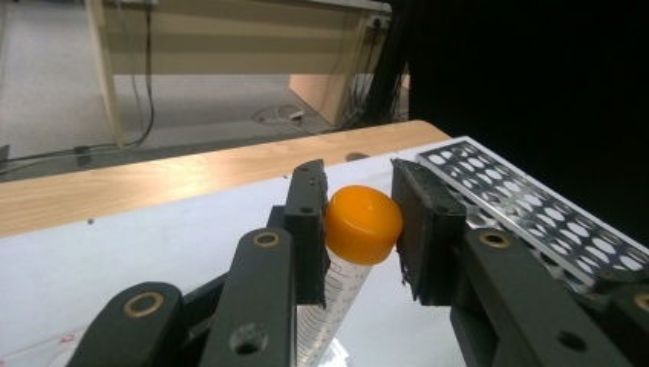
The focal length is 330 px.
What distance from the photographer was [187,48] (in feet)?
4.361

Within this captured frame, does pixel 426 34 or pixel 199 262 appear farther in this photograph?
pixel 426 34

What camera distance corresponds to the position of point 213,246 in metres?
0.299

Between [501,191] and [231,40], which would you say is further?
[231,40]

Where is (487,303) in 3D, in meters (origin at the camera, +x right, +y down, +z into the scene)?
(0.030, 0.022, 0.061)

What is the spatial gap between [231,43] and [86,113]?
849 mm

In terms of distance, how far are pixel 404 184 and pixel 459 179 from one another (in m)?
0.273

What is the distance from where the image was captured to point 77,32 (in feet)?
7.888

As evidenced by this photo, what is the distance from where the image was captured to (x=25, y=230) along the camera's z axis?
0.960 feet

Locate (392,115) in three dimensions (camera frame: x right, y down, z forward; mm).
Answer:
(337, -336, 1638)

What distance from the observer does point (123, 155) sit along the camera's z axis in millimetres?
1436

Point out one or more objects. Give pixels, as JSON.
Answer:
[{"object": "clear tube", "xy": [325, 314]}]

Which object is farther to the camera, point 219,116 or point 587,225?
point 219,116

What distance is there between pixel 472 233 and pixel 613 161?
1.135m

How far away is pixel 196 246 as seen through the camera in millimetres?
295

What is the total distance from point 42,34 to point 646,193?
129.27 inches

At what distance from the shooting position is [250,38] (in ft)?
4.702

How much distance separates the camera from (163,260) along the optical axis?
0.276 metres
